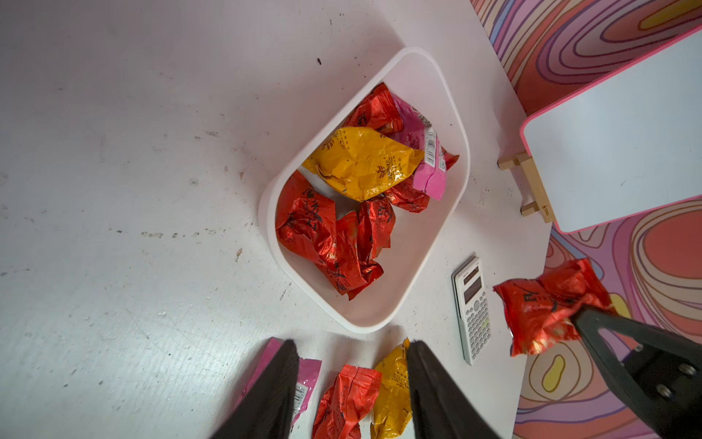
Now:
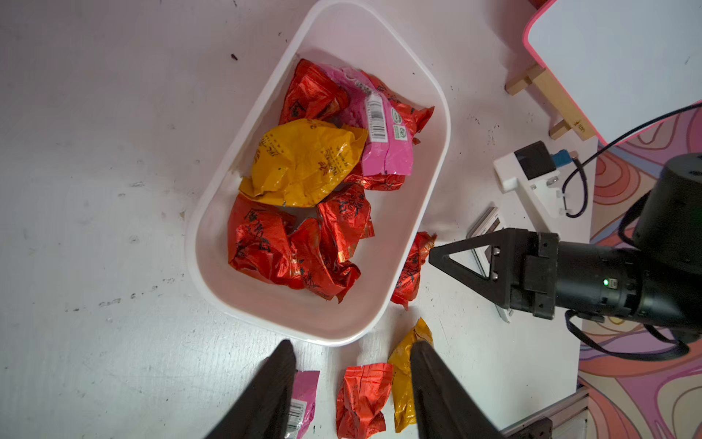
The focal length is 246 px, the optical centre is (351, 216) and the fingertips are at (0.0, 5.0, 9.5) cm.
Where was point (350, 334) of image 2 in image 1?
[366, 325]
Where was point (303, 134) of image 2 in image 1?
[371, 139]
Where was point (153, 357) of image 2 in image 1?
[171, 304]
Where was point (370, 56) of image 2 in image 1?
[422, 100]
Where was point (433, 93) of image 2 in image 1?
[462, 144]
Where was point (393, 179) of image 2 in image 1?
[420, 202]
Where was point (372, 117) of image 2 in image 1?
[428, 144]
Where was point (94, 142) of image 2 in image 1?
[191, 84]
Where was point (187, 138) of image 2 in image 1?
[265, 110]
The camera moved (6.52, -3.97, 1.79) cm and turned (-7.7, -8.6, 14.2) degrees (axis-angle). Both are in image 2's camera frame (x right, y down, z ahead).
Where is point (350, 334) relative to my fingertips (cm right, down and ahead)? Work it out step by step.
Same point in image 1: (366, 325)
Lens distortion: small
With the camera's turn undone = (366, 325) rotated by (7.7, 8.6, -14.2) degrees = (424, 279)
Disparity in x = 424 − 350 = 74 px
Pixels from centre = 424 − 351 = 73 px
Depth = (focal length × move right − pixels from centre × move ahead) ÷ disparity = (246 × 6.52 − 73 × 1.79) ÷ 74 = (1603.92 − 130.67) ÷ 74 = 1473.25 ÷ 74 = 19.9 cm
Right of the camera ≈ 0.0 cm
Down from the camera ≈ 8.9 cm
From the fingertips = (right, down, depth) − fingertips = (0.0, 8.9, 19.9) − (0.0, 5.0, 9.5) = (0.0, 3.9, 10.4) cm
Between the fingers? no
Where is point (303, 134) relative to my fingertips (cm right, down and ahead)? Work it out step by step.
Same point in image 1: (371, 139)
Lens distortion: small
With the camera's turn undone = (371, 139) rotated by (7.7, 8.6, -14.2) degrees = (385, 92)
Disparity in x = 385 − 303 = 82 px
Pixels from centre = 385 − 351 = 34 px
Depth = (focal length × move right − pixels from centre × move ahead) ÷ disparity = (246 × 6.52 − 34 × 1.79) ÷ 82 = (1603.92 − 60.86) ÷ 82 = 1543.06 ÷ 82 = 18.8 cm
Right of the camera ≈ -3.7 cm
Down from the camera ≈ -5.9 cm
From the fingertips = (right, down, depth) − fingertips = (-3.7, -5.9, 18.8) − (0.0, 5.0, 9.5) = (-3.7, -10.9, 9.3) cm
Between the fingers? no
